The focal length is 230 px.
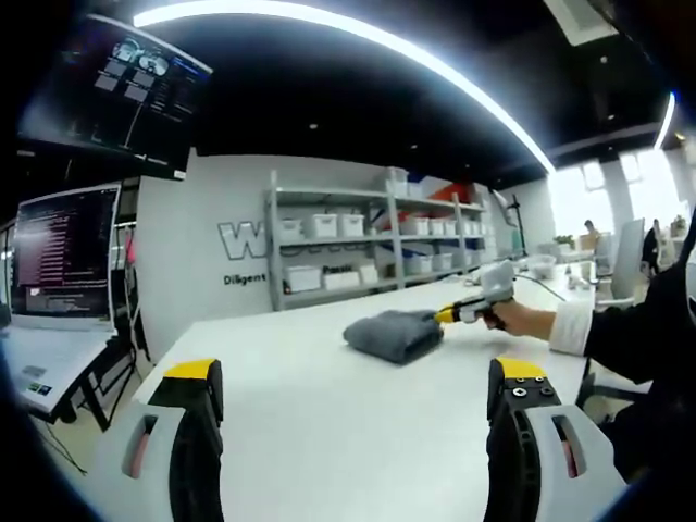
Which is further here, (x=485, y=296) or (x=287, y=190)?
(x=287, y=190)

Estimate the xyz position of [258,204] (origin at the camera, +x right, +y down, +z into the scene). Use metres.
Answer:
(-1.227, -0.698, 2.767)

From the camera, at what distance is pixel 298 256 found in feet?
9.747

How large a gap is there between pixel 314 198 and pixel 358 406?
2.690 meters

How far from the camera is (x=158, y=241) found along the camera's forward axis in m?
1.971

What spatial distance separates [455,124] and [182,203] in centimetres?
392.6

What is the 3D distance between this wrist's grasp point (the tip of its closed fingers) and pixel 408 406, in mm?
224

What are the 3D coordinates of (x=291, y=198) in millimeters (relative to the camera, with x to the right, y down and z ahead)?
(-721, -717, 2616)

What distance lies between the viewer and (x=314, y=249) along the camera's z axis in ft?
10.125

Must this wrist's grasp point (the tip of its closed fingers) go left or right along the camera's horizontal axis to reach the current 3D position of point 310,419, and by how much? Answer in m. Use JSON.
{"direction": "left", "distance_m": 0.054}

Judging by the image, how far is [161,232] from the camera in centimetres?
200.6

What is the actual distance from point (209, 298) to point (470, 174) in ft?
18.304

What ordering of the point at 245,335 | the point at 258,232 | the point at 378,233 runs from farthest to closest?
the point at 378,233
the point at 258,232
the point at 245,335

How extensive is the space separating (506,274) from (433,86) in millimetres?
2740

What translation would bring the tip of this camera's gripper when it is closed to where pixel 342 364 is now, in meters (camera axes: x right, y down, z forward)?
(-0.019, 0.165, 0.308)

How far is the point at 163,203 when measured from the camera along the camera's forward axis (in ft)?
6.656

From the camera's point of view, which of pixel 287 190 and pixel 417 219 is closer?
pixel 287 190

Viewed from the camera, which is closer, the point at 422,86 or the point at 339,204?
the point at 422,86

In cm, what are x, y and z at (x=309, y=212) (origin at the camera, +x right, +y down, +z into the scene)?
(-58.3, -62.4, 304.2)

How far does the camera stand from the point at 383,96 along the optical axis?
220.3 centimetres

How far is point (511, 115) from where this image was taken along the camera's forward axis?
80.49 inches

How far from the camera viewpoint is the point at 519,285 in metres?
0.939

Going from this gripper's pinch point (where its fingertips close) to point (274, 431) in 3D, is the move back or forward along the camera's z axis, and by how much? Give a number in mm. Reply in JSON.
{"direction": "forward", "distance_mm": 96}

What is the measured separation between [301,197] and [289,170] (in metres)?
0.731

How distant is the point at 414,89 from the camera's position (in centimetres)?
209.9

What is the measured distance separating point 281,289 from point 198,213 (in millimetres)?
1474

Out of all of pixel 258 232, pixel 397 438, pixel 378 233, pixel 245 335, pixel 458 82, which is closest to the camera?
pixel 397 438
